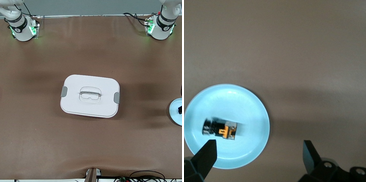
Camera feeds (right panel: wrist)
What's the distance to the orange switch near (221, 130) from the camera position in inches?
=> About 11.5 inches.
Give an estimate of the distance between the light blue plate near (241, 110) and the orange switch near (221, 130). (Unit: inches)
=> About 2.4 inches, straight-line.
How far into the scene is the light blue plate near (241, 110), counting from the camera in inches?
=> Estimated at 12.8 inches.
Find the distance between the surface at (263, 176) and the camera. (Unit: inches)
=> The camera is 13.4 inches from the surface at (263, 176).
Find the distance between the surface at (190, 106) and the surface at (263, 176). (Unit: inches)
=> About 9.1 inches, straight-line.
Could you work out the distance between the surface at (302, 68) and the surface at (297, 16) in inches?
=> About 4.6 inches.
Give me the depth of the surface at (338, 63). (Unit: inches)
=> Estimated at 13.5 inches.
